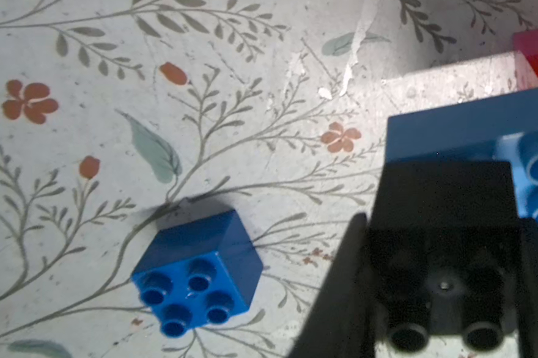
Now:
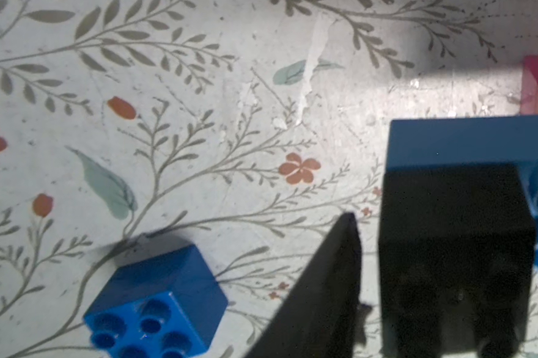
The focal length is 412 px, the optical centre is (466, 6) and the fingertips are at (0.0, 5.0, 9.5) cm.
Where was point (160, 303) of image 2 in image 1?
[207, 263]
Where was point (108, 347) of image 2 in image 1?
[155, 304]
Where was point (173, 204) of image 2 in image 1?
[216, 169]
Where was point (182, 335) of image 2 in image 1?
[226, 294]
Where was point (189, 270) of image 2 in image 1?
[230, 234]
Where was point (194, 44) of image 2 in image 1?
[248, 13]
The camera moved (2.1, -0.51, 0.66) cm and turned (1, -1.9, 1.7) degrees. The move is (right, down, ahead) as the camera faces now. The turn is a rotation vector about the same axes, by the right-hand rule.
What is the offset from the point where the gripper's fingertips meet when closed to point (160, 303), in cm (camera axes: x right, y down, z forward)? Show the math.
In image 1: (207, 263)
Lens distortion: small
Corrected for the turn = (207, 263) rotated by (-1, 1.9, -1.7) degrees = (231, 275)
Disparity in x = 231 − 160 = 71 px
Pixels from centre = 231 − 466 = -235 px
Depth = (focal length × move right − pixels from centre × move ahead) / disparity = (412 × 2.1 − (-235) × 0.66) / 71 = (865.2 − (-155.1)) / 71 = 1020.3 / 71 = 14.4 cm
Right of the camera ≈ -10.8 cm
Down from the camera ≈ 9.8 cm
Offset = (right, down, depth) − fingertips = (-10.8, 9.8, 14.4) − (0.0, 5.0, 9.5) = (-10.8, 4.8, 4.9) cm
Between the fingers? no
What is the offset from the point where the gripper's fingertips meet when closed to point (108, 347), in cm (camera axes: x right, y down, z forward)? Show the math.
In image 1: (155, 304)
Lens distortion: small
Corrected for the turn = (155, 304) rotated by (-1, 1.9, -1.7) degrees = (181, 317)
Disparity in x = 181 − 108 = 73 px
Pixels from centre = 181 − 466 = -285 px
Depth = (focal length × move right − pixels from centre × move ahead) / disparity = (412 × 2.1 − (-285) × 0.66) / 73 = (865.2 − (-188.1)) / 73 = 1053.3 / 73 = 14.4 cm
Right of the camera ≈ -12.6 cm
Down from the camera ≈ 11.3 cm
Offset = (right, down, depth) − fingertips = (-12.6, 11.3, 14.4) − (0.0, 5.0, 9.5) = (-12.6, 6.3, 4.9) cm
Between the fingers? no
